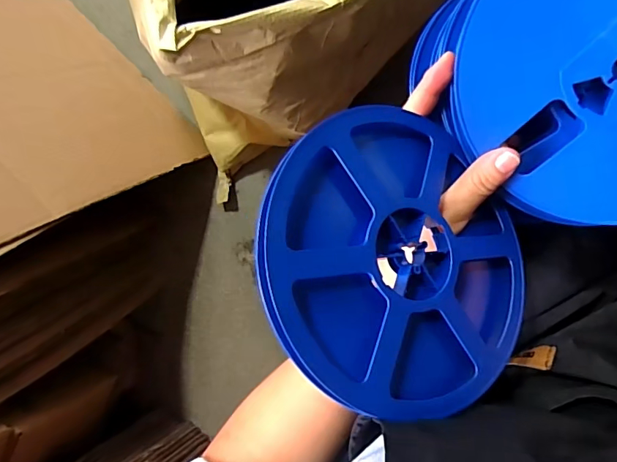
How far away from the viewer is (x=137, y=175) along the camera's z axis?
720mm

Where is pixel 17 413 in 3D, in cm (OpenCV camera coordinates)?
(-35.6, 22.3, 58.6)

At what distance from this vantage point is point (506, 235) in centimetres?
30.5

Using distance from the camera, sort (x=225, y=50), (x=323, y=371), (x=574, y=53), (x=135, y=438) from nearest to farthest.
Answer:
(x=323, y=371) → (x=574, y=53) → (x=225, y=50) → (x=135, y=438)

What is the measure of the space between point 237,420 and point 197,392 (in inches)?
22.81

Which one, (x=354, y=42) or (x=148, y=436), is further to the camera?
(x=148, y=436)

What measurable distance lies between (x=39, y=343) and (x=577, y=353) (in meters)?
0.63

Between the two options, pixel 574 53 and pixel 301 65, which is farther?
pixel 301 65

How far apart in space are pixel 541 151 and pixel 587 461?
0.18 metres

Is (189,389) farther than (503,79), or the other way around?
(189,389)

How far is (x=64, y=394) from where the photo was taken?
2.200ft

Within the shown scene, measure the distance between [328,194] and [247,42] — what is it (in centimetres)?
23.9

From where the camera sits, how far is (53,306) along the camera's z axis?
65.9cm

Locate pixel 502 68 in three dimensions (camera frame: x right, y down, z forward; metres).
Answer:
(0.115, -0.096, 0.274)

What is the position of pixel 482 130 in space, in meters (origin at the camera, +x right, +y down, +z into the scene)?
(0.108, -0.063, 0.289)

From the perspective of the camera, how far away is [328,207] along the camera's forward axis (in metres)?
0.25

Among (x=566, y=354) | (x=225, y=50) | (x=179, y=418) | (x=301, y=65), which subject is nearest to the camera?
(x=566, y=354)

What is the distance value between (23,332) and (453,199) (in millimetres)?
591

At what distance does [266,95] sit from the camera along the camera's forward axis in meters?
0.52

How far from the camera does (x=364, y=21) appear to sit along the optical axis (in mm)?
493

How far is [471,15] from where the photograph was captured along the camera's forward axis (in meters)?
0.27

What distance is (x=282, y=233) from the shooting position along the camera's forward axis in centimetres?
23.4

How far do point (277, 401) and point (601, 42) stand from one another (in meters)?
0.29
